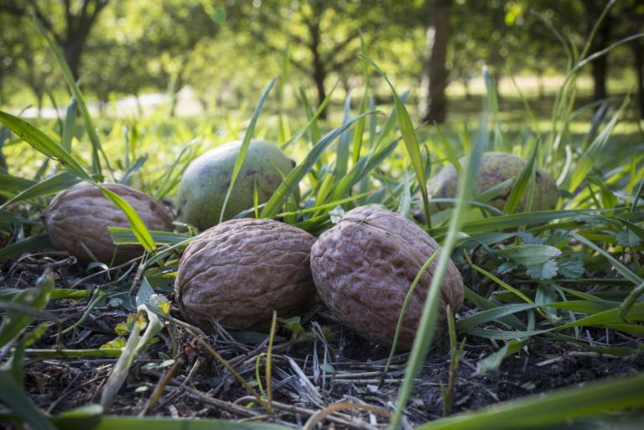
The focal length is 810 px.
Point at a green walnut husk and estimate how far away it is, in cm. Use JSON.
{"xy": [218, 180], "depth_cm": 32.3}
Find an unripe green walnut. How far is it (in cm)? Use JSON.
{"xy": [490, 179], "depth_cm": 33.4}
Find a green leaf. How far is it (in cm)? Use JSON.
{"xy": [407, 138], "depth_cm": 26.1}
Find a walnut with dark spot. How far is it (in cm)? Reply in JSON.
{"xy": [380, 274], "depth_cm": 24.1}
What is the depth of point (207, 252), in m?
0.256
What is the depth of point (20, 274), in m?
0.285
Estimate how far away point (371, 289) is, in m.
0.240
